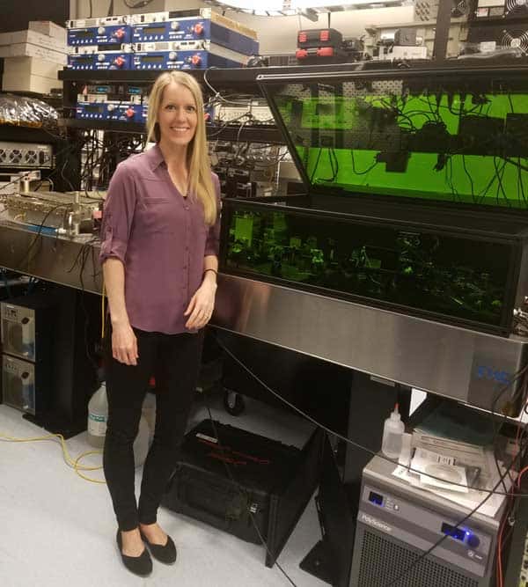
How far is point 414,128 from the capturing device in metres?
1.57

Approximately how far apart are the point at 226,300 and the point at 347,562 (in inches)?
33.0

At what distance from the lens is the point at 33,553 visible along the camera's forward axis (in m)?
1.63

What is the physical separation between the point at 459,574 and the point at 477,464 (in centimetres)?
25

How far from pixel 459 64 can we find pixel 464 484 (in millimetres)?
953

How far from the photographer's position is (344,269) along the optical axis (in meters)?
1.55

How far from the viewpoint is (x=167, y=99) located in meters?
1.39

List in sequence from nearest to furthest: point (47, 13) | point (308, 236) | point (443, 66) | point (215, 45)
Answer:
point (443, 66)
point (308, 236)
point (215, 45)
point (47, 13)

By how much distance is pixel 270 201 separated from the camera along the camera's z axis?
5.61 feet

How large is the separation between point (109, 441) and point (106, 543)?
40cm

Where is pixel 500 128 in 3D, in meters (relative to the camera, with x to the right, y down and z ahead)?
(0.62, -0.43, 1.42)

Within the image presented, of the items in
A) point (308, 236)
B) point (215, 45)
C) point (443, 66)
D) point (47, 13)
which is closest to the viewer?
point (443, 66)

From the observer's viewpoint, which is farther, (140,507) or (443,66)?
(140,507)

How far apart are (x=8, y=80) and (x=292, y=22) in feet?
6.32

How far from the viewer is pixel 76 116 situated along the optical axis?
8.48ft

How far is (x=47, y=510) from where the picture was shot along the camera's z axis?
6.03 ft

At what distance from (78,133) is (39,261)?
98cm

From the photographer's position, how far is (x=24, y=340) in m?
2.39

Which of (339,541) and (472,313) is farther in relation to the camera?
(339,541)

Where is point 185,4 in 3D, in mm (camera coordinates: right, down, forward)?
(-590, -2161, 4047)

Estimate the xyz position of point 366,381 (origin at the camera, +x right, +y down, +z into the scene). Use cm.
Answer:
(32, 27, 167)

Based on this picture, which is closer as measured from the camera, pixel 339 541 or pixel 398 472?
pixel 398 472

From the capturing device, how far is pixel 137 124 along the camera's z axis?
234cm
